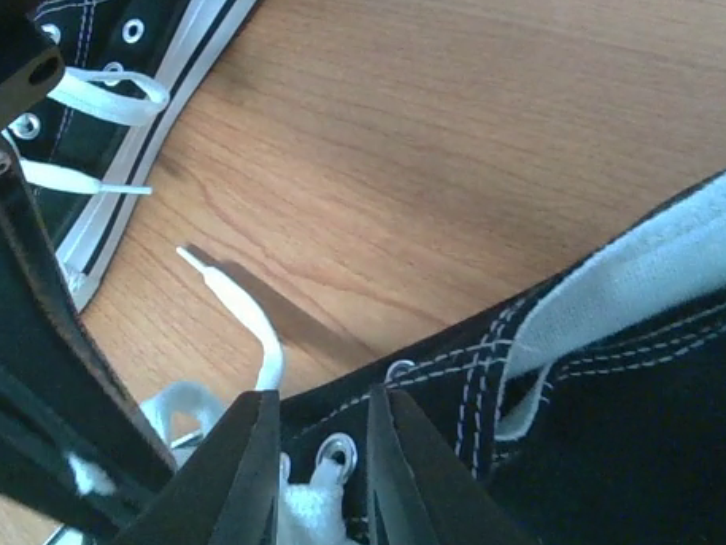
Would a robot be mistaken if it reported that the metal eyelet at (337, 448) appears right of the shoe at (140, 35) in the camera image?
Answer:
No
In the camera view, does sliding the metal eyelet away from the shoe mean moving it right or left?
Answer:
Right
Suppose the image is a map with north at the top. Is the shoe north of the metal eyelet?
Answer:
Yes
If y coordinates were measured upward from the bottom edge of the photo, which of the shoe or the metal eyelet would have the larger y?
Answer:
The shoe
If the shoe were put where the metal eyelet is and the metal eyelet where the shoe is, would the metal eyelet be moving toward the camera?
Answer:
No
